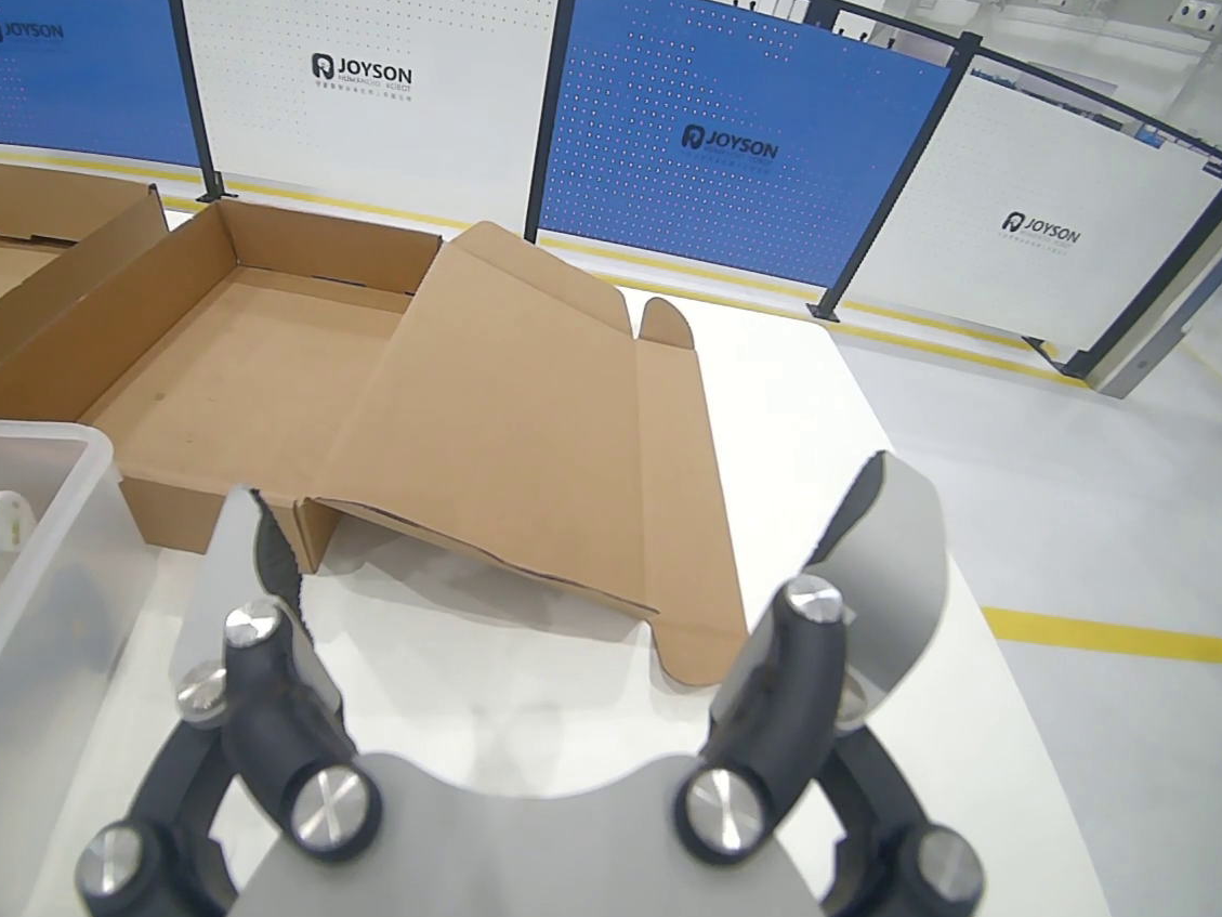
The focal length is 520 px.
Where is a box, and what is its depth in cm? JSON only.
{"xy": [475, 397], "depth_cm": 34.9}
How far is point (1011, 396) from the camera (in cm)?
209.3
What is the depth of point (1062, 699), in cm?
114.3
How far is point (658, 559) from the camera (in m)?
0.337
